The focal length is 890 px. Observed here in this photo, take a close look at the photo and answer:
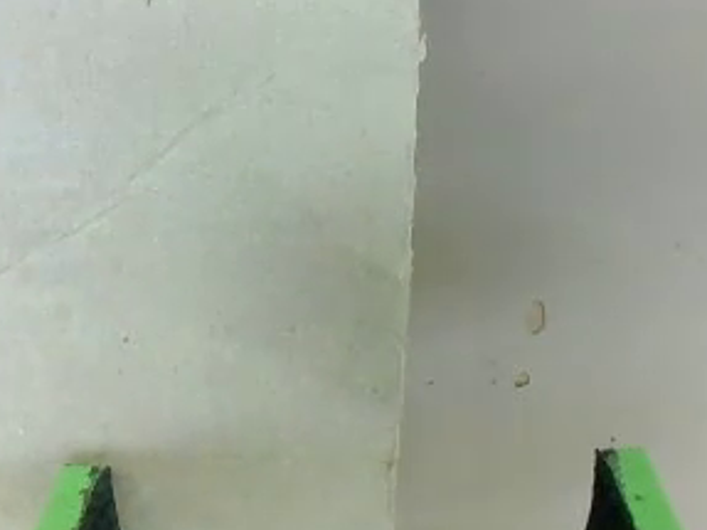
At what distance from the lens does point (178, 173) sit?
0.418 ft

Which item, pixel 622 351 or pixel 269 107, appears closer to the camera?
pixel 269 107

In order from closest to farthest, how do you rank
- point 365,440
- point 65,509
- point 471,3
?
point 65,509 → point 365,440 → point 471,3

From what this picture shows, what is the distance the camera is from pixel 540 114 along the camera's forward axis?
0.25m

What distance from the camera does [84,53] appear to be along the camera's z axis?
11.9 centimetres

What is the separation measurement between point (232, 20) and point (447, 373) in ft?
0.58

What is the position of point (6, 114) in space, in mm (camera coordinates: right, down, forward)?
(-50, -21, 120)

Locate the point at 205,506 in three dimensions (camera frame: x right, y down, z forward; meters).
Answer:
(-0.026, 0.042, 0.151)

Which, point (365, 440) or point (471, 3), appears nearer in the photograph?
point (365, 440)

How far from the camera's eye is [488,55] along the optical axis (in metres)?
0.24

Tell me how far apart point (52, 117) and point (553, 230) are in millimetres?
178

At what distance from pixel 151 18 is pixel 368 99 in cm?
3.3

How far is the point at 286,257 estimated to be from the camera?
0.14 m

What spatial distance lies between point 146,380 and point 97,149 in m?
0.04

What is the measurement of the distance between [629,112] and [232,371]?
0.17 meters

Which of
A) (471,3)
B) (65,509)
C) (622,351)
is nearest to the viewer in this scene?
(65,509)

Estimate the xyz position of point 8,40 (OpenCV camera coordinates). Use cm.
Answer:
(-4.8, -3.1, 11.6)

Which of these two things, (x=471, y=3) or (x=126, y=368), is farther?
(x=471, y=3)

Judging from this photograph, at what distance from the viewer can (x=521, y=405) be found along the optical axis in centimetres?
28.6

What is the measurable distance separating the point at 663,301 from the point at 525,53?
97 mm

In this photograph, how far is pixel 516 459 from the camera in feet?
0.96

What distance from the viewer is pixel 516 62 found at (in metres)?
0.24

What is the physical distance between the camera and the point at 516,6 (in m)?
0.24
